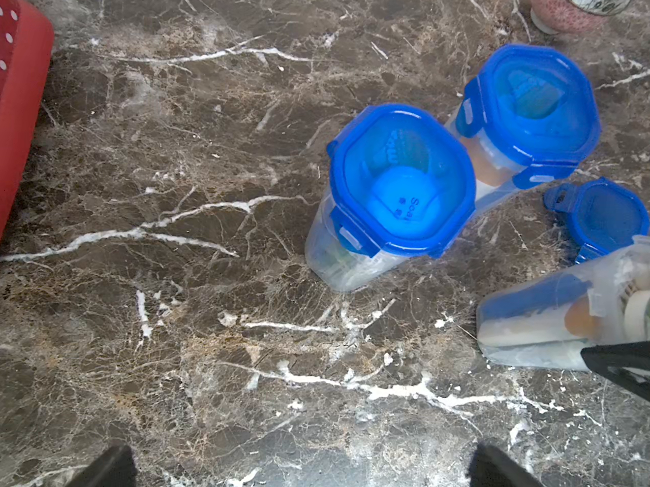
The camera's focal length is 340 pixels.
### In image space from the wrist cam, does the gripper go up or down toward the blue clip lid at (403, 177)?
Up

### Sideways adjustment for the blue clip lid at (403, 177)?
Right: 56 millimeters

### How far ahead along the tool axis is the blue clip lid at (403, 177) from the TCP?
129 millimeters

